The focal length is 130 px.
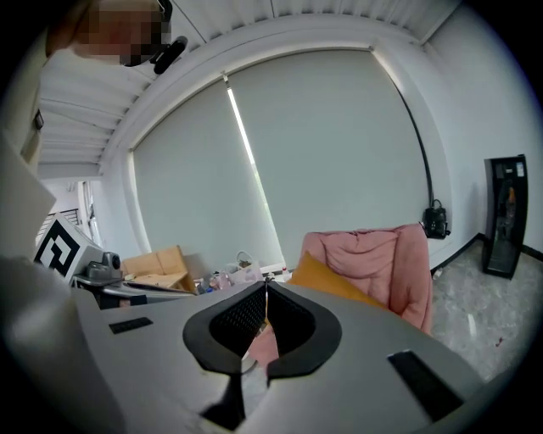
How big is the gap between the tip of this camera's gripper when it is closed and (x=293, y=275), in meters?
0.503

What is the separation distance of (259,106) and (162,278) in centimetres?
183.5

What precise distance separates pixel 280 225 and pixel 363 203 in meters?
0.741

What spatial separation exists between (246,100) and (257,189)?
2.732ft

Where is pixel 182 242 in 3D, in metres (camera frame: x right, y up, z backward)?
(-0.994, -0.303, -1.261)

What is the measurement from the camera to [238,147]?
1.060 metres

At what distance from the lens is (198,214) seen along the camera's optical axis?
1193mm

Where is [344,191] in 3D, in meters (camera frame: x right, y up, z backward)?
(0.605, 0.197, -0.954)

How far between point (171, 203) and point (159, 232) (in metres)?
0.458

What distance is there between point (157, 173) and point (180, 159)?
1.244ft

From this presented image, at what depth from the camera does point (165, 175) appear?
45.48 inches

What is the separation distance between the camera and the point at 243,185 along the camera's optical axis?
1114 mm

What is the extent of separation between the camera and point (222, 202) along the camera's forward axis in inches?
45.44

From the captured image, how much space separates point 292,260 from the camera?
109.6 cm

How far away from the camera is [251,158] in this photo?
1038mm

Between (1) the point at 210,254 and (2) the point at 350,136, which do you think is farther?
(1) the point at 210,254

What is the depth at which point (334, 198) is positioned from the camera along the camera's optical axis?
38.33 inches

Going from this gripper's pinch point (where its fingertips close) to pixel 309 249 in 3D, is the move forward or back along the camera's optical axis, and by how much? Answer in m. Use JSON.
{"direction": "forward", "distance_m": 0.604}

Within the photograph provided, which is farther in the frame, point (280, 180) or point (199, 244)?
point (199, 244)

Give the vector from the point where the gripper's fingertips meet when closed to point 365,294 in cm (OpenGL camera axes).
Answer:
(40.6, -28.1, -31.3)

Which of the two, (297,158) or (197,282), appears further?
(197,282)

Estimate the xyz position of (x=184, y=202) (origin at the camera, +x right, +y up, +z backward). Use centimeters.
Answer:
(-90.3, 14.5, -118.5)

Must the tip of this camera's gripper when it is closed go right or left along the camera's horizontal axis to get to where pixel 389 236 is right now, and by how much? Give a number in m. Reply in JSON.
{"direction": "right", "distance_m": 0.574}

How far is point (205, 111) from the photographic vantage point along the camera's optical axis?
101.3 centimetres

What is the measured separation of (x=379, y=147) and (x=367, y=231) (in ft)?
2.855
